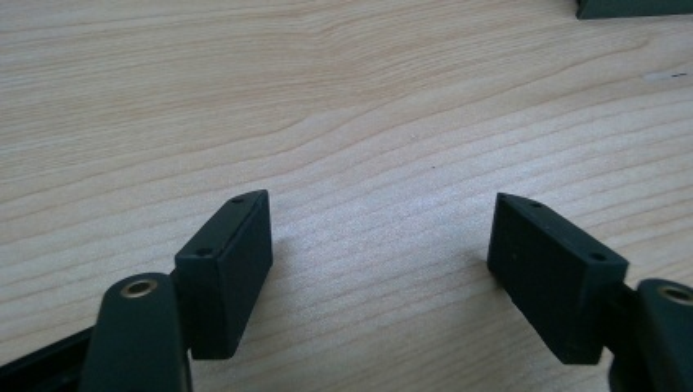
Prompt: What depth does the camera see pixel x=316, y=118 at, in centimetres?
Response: Roughly 13.8 cm

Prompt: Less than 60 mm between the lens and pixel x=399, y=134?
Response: No

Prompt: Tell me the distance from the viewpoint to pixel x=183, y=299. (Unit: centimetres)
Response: Roughly 6.6 cm

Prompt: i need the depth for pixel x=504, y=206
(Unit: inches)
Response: Roughly 3.5 in

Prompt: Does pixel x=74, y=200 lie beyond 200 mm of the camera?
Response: No

